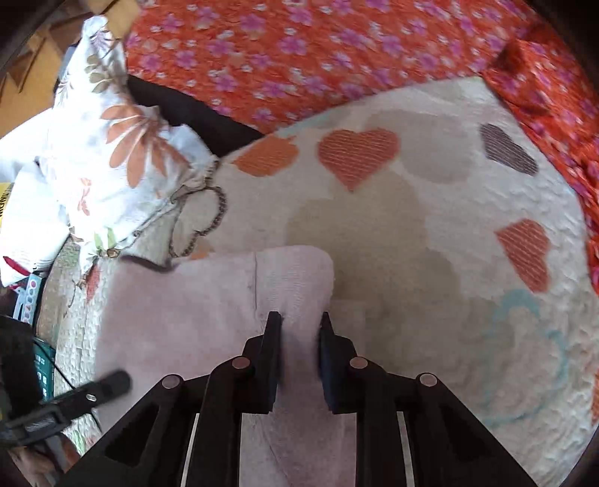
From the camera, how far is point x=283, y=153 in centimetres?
25.2 centimetres.

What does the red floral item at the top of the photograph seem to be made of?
Woven fabric, possibly cotton.

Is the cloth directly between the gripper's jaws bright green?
No, it is pale pink.

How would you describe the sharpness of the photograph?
The image is somewhat soft and lacks fine detail.

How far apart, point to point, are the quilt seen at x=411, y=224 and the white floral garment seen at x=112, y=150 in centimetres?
38.5 centimetres.

